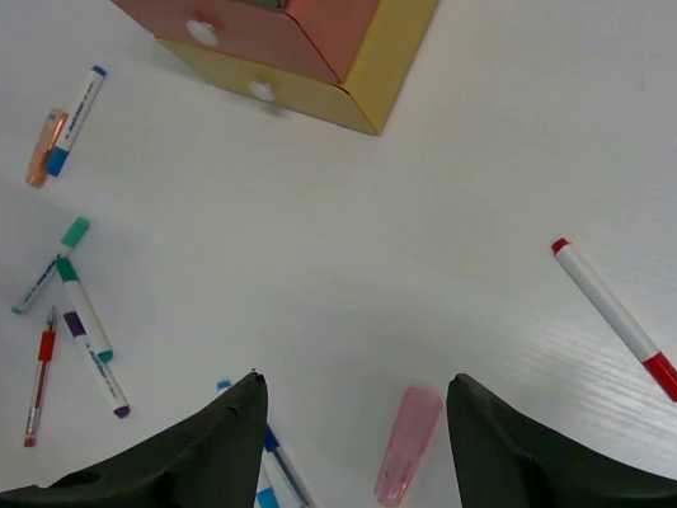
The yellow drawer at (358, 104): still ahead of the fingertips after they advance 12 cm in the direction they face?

Yep.

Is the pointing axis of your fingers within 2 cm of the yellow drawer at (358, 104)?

Nope.

